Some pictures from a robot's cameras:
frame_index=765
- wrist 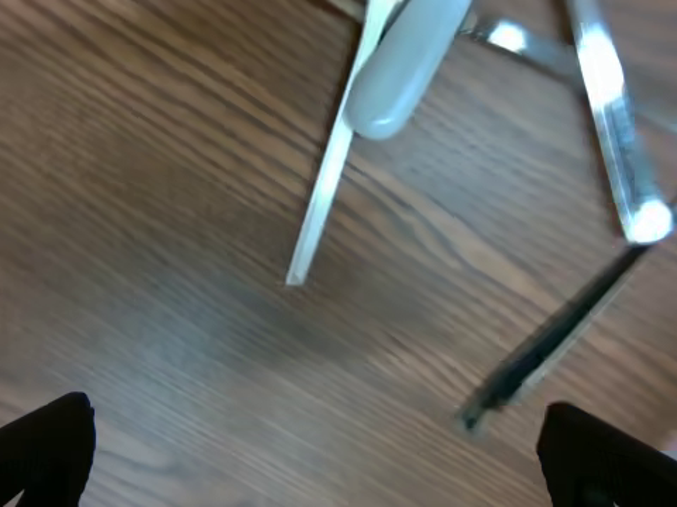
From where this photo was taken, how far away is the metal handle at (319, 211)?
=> 7.1 inches
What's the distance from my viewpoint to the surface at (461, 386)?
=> 8.0 inches
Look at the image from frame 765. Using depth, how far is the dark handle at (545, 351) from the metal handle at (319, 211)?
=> 4.5 inches
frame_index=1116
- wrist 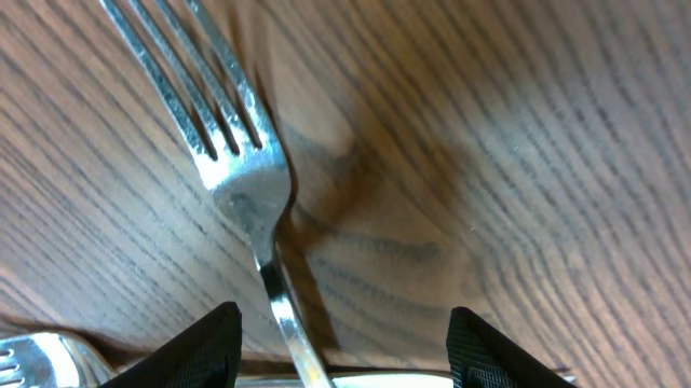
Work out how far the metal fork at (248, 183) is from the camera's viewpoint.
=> 3.9 inches
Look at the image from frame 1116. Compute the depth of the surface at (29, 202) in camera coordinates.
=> 4.3 inches
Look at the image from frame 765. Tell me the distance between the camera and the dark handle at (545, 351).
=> 7.9 inches
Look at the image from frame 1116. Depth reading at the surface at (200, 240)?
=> 4.3 inches
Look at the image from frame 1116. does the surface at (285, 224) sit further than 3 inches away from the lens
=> yes
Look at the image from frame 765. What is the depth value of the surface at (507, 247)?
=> 7.4 inches
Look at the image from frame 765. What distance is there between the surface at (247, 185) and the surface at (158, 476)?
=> 5.7 inches
